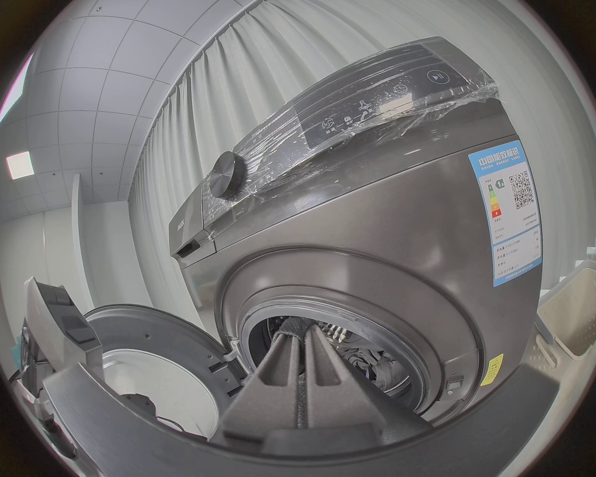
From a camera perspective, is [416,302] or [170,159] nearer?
[416,302]

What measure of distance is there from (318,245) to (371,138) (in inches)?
4.06

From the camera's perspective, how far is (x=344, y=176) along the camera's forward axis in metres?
0.127

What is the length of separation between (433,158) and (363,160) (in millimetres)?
56

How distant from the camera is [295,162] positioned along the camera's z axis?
0.449 ft

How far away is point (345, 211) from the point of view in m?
0.133

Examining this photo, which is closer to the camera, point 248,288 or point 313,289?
point 313,289

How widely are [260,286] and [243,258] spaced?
0.155 ft

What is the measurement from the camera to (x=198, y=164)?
104.2cm

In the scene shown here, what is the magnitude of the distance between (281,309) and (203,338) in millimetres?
217

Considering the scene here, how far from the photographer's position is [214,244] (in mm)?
232

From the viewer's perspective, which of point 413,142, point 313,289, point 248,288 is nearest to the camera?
point 413,142

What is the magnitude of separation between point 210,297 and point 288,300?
191 millimetres

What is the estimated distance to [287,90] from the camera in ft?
2.242

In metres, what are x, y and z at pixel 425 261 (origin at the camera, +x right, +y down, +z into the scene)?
(0.103, 0.019, 0.110)

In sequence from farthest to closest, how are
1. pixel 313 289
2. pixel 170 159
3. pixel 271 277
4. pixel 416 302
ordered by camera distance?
pixel 170 159
pixel 271 277
pixel 313 289
pixel 416 302

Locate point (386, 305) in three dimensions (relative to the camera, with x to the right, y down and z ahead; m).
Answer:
(0.086, 0.065, 0.139)

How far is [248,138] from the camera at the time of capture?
17.6 centimetres

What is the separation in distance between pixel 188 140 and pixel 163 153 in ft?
2.317

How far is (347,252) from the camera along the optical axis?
0.470ft

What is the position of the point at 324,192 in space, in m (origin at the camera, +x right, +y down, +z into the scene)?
(0.022, -0.040, 0.138)

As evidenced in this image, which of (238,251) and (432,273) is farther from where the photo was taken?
(238,251)

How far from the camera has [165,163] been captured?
1328 mm
